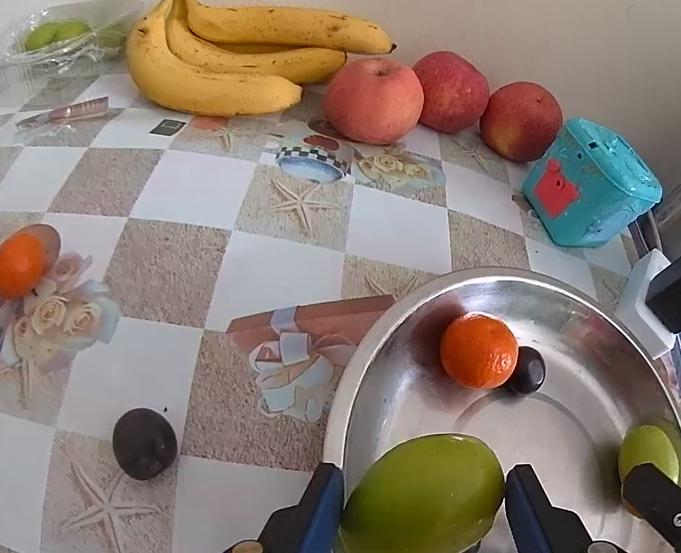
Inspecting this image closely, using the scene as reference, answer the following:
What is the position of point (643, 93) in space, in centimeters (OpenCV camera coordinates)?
(32.9, -24.1, 35.1)

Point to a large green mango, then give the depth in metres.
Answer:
(423, 499), 0.095 metres

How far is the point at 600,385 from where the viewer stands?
0.720ft

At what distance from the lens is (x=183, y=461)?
0.157 m

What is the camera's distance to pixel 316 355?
19.9 cm

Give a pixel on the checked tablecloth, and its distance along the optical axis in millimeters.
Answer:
[199, 242], 222 millimeters

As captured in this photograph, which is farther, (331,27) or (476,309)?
(331,27)

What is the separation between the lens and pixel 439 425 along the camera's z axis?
0.189 metres

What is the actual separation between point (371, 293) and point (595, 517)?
186mm

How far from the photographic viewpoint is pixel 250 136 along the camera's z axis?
0.937ft

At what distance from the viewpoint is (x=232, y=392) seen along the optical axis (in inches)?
7.08

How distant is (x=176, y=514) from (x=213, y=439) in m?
0.038

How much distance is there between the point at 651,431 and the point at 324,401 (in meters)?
0.193

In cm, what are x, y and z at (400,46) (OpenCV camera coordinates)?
(4.8, -24.1, 37.4)

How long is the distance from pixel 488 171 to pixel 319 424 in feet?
0.859

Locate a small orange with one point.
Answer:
(17, 265)

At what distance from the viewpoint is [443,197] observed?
0.954 ft

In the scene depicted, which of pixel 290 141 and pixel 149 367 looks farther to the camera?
pixel 290 141

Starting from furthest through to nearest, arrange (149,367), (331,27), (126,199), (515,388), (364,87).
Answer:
(331,27) > (364,87) > (126,199) > (515,388) > (149,367)

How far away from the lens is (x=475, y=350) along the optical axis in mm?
185

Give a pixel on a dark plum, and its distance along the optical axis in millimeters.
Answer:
(144,443), 139 millimeters
